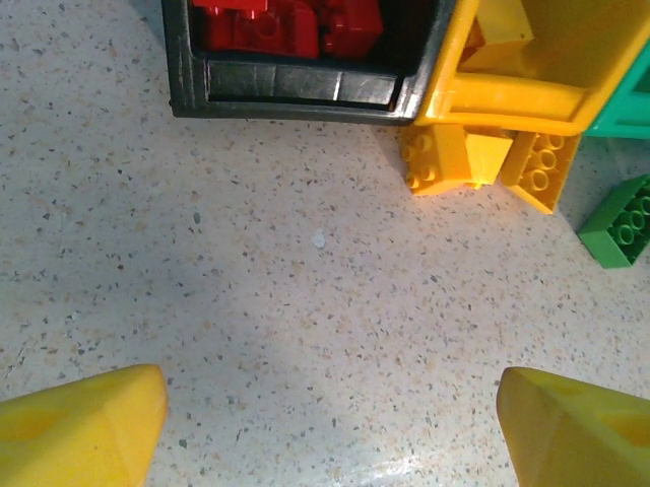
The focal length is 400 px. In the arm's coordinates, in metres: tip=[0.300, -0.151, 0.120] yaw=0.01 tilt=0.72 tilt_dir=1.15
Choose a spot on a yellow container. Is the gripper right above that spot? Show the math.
Yellow container: at (546, 83)
Where the gripper would land: (255, 348)
Offset right in the image: about 0.149 m
Offset up in the image: about 0.145 m
Image right, in the arm's axes = (cos(yaw), sin(yaw)) = (cos(0.01), sin(0.01)) = (1.000, 0.010)
Image up, in the arm's axes = (-sin(yaw), cos(yaw)) = (-0.010, 1.000)
Move = offset right * image right + offset up * image up = 0.149 * (1.000, 0.010) + 0.145 * (-0.010, 1.000) = (0.148, 0.146) m
New position = tip + move = (0.300, -0.151) + (0.148, 0.146) = (0.448, -0.005) m
Length of the move = sqrt(0.148^2 + 0.146^2) = 0.208 m
Lined up (within 0.02 m)? 0.208 >= 0.02, so no
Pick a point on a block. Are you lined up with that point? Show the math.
Block: at (614, 233)
Where the gripper would land: (255, 348)
Offset right in the image: about 0.227 m
Offset up in the image: about 0.069 m
Image right, in the arm's axes = (cos(yaw), sin(yaw)) = (cos(0.01), sin(0.01)) = (1.000, 0.010)
Image up, in the arm's axes = (-sin(yaw), cos(yaw)) = (-0.010, 1.000)
Move = offset right * image right + offset up * image up = 0.227 * (1.000, 0.010) + 0.069 * (-0.010, 1.000) = (0.226, 0.071) m
New position = tip + move = (0.300, -0.151) + (0.226, 0.071) = (0.526, -0.080) m
Length of the move = sqrt(0.226^2 + 0.071^2) = 0.237 m
Lined up (within 0.02 m)? 0.237 >= 0.02, so no
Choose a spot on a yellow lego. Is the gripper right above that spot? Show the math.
Yellow lego: at (538, 162)
Where the gripper would land: (255, 348)
Offset right in the image: about 0.166 m
Offset up in the image: about 0.109 m
Image right, in the arm's axes = (cos(yaw), sin(yaw)) = (cos(0.01), sin(0.01)) = (1.000, 0.010)
Image up, in the arm's axes = (-sin(yaw), cos(yaw)) = (-0.010, 1.000)
Move = offset right * image right + offset up * image up = 0.166 * (1.000, 0.010) + 0.109 * (-0.010, 1.000) = (0.165, 0.111) m
New position = tip + move = (0.300, -0.151) + (0.165, 0.111) = (0.465, -0.040) m
Length of the move = sqrt(0.165^2 + 0.111^2) = 0.199 m
Lined up (within 0.02 m)? 0.199 >= 0.02, so no
